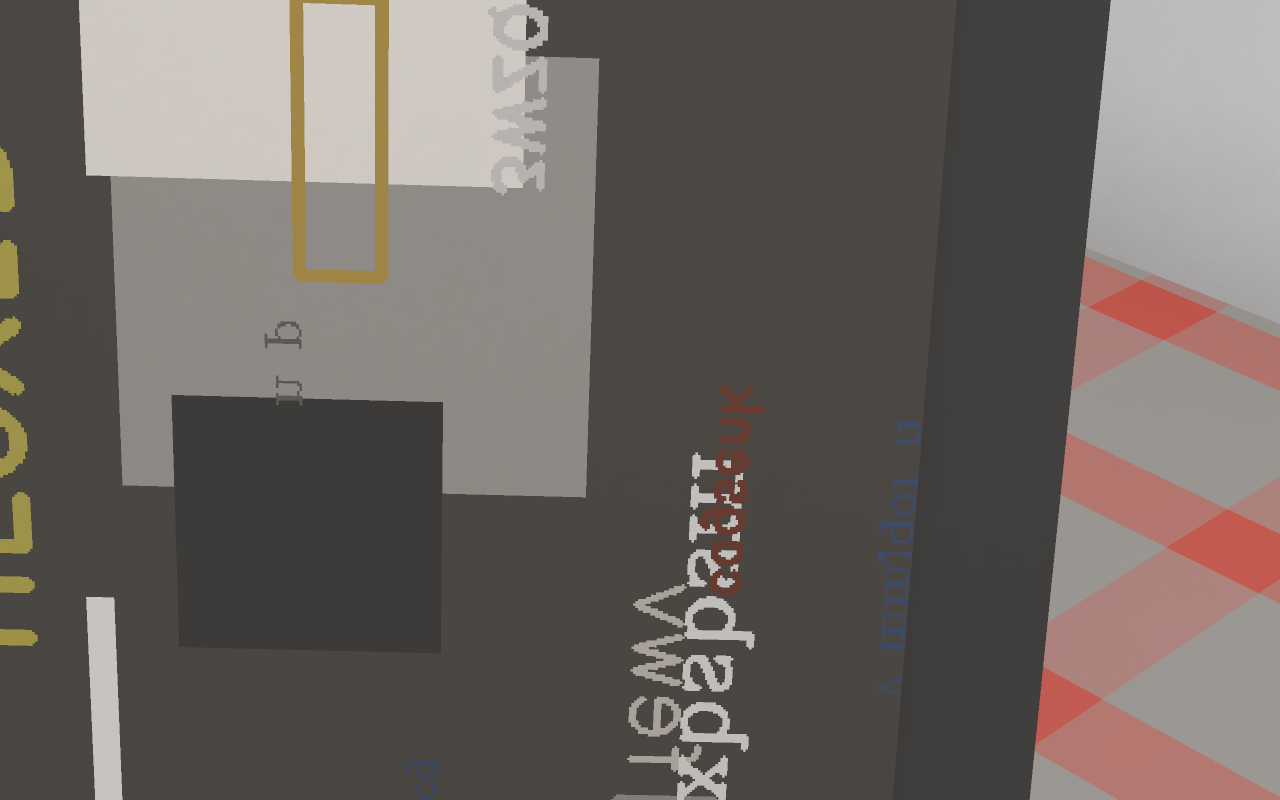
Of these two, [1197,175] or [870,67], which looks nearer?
[870,67]

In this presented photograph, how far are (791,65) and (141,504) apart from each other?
4.8cm

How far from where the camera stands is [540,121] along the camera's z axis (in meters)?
0.146

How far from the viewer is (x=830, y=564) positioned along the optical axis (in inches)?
6.13

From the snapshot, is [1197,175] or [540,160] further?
[1197,175]

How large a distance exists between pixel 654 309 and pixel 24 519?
4.1 cm

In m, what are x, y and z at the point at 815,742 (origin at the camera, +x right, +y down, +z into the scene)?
(0.011, 0.022, 0.160)

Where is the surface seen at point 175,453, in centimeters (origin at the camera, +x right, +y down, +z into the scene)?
(-2.8, 0.3, 15.2)

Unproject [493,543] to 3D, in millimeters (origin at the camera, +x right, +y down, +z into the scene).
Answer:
(-9, 9, 155)

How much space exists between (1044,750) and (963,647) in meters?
0.155

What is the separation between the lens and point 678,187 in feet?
0.482

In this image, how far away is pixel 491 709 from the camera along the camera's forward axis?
15.9 centimetres

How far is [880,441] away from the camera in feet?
0.501

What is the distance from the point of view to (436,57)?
0.144 metres

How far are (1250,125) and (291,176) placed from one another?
0.282m

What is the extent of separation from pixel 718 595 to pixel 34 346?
45 millimetres

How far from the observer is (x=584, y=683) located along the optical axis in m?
0.158

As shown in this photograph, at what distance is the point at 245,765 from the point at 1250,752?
0.182 m

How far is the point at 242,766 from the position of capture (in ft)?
0.524

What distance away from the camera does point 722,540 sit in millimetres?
155
